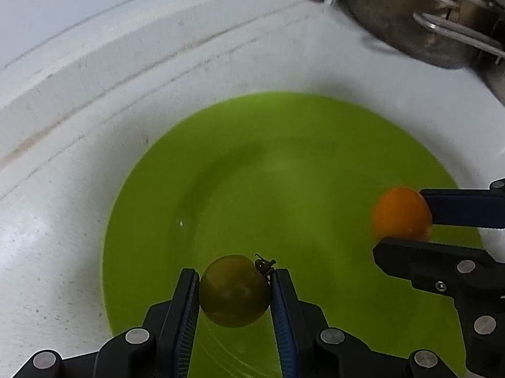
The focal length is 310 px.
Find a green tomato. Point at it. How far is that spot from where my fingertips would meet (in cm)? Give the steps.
Where the fingertips would meet: pixel (234, 279), depth: about 13.1 cm
Green tomato: pixel (233, 294), depth: about 10.7 cm
Forward = object depth - fingertip depth = 10.7 - 13.1 = -2.4 cm
Right of the fingertips: about 0.0 cm
Down from the fingertips: about -0.1 cm
Straight-line distance = sqrt(forward^2 + right^2 + down^2) = sqrt((-2.4)^2 + 0.0^2 + (-0.1)^2) = 2.4 cm
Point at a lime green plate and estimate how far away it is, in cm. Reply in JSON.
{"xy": [284, 177], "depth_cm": 18.7}
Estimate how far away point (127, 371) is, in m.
0.06
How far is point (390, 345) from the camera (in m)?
0.14
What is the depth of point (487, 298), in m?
0.07
